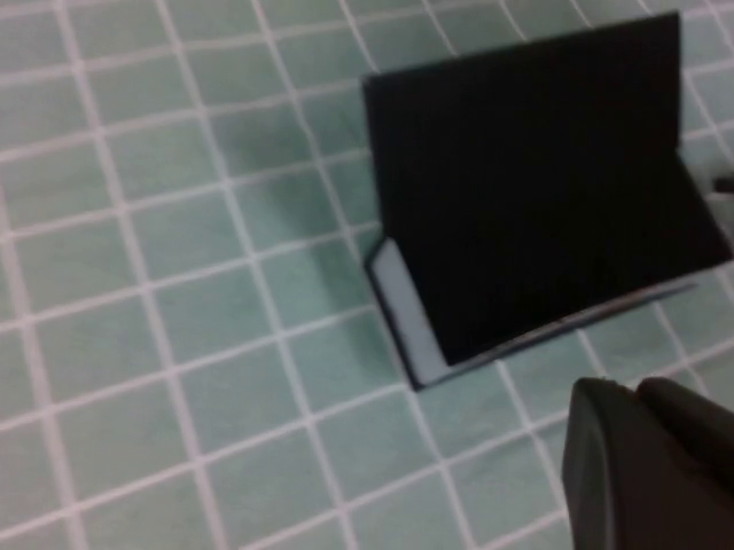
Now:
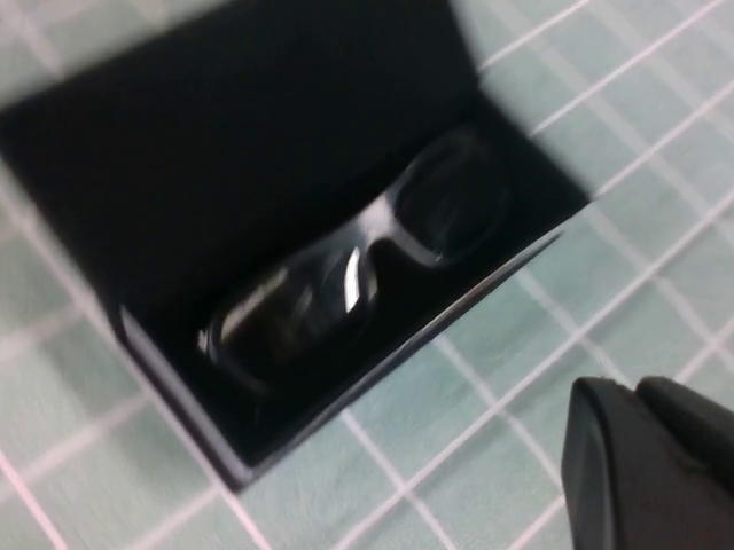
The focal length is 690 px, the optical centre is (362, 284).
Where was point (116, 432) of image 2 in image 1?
[347, 324]
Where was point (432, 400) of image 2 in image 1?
[565, 374]
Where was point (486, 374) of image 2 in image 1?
[609, 369]
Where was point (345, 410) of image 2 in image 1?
[500, 361]
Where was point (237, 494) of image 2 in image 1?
[417, 392]
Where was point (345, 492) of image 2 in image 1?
[488, 415]
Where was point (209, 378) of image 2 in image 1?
[433, 304]
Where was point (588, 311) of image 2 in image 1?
[700, 348]
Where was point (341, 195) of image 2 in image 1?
[548, 207]
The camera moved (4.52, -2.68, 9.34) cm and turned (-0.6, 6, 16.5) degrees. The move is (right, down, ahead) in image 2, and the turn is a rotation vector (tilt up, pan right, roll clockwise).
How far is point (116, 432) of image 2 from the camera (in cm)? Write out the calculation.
Match in image 1: (347, 324)
Lens distortion: small
Corrected for the turn = (347, 324) rotated by (0.6, -6, -16.5) degrees = (286, 330)
Shift in x = 286 − 116 = 170 px
Pixels from centre = 286 − 362 = -76 px
Depth = (focal length × move right − pixels from centre × move ahead) ÷ shift = (690 × 4.52 − (-76) × 9.34) ÷ 170 = (3118.8 − (-709.84)) ÷ 170 = 3828.64 ÷ 170 = 22.5 cm
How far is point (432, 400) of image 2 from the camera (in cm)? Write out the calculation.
Match in image 1: (565, 374)
Lens distortion: small
Corrected for the turn = (565, 374) rotated by (0.6, -6, -16.5) degrees = (505, 315)
Shift in y = 315 − 400 = -85 px
Pixels from centre = 315 − 284 = 31 px
Depth = (focal length × move down − pixels from centre × move ahead) ÷ shift = (690 × (-2.68) − 31 × 9.34) ÷ (-85) = (-1849.2 − 289.54) ÷ (-85) = -2138.74 ÷ (-85) = 25.2 cm
